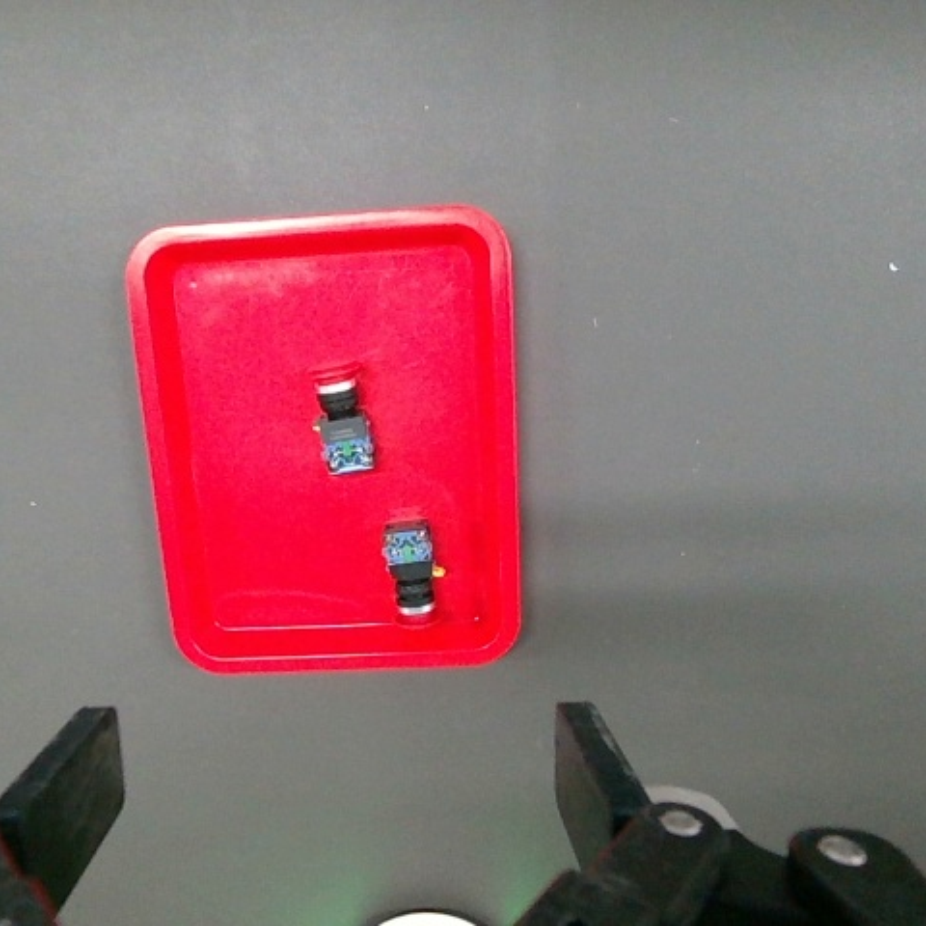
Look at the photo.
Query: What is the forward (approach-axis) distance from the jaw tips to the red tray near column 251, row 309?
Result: about 0.39 m
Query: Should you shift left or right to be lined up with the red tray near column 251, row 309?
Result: left
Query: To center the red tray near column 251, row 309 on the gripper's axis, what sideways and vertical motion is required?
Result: left by 0.09 m / up by 0.15 m
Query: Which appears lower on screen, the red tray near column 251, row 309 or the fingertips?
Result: the fingertips
